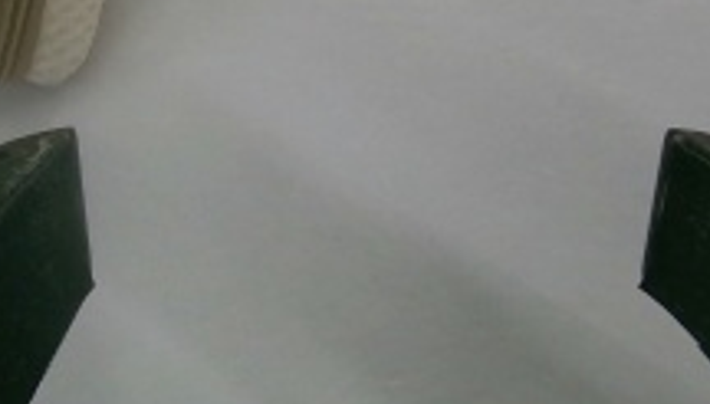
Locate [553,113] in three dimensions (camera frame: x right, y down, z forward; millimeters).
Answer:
(42, -19, 152)

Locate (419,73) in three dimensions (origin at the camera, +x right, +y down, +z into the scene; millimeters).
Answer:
(14, -28, 157)

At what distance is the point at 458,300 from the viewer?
138mm

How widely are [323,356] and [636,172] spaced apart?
0.072 meters

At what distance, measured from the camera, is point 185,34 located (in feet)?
0.533

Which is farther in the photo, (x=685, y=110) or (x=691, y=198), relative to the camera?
(x=685, y=110)

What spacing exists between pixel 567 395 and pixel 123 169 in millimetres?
98

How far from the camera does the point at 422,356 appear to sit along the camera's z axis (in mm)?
134

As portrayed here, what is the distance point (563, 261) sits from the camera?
0.139 m

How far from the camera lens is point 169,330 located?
0.137m

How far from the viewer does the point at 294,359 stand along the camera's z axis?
135mm

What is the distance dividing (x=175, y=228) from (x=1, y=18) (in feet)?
0.172

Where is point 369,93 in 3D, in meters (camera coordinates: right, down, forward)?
(0.003, -0.024, 0.155)

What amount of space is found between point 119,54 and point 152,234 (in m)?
0.046

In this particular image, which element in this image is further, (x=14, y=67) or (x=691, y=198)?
(x=14, y=67)

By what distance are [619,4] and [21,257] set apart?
13.8cm

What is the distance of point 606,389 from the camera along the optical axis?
131 mm

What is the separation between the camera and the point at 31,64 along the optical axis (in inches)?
5.51

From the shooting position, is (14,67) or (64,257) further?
(14,67)

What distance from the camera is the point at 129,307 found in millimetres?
139

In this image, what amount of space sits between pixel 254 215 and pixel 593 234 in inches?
2.63
